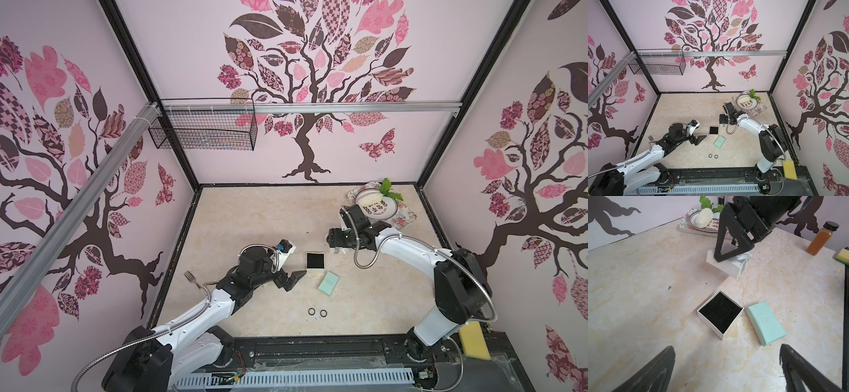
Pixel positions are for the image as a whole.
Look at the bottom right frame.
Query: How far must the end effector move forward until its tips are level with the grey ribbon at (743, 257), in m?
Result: 0.149 meters
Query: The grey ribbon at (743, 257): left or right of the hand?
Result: right
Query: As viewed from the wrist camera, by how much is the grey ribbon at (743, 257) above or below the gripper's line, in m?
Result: up: 0.045 meters
